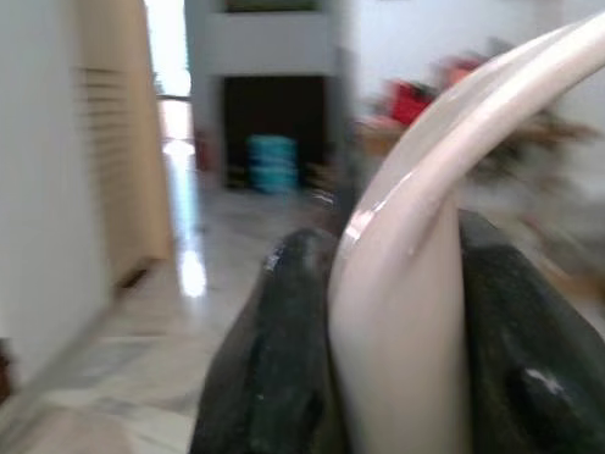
Query: How far is the point at (416,433) from me, looking through this camera? (in cm) Format: JSON
Result: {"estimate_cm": 6.7}
Query: Estimate depth: the point at (360,352). (in cm) Format: JSON
Result: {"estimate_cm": 6.6}
Query: The point at (372,332): less than 10 centimeters from camera? Format: JSON
Result: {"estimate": true}
Query: i need the depth for the point at (404,422)
(in cm) Format: JSON
Result: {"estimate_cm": 6.7}
Query: What's the depth of the point at (333,335) in this frame? (in cm) Format: JSON
Result: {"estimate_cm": 6.8}
Query: quick q: the point at (405,417) under 4 centimeters from the cam? Format: JSON
Result: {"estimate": false}
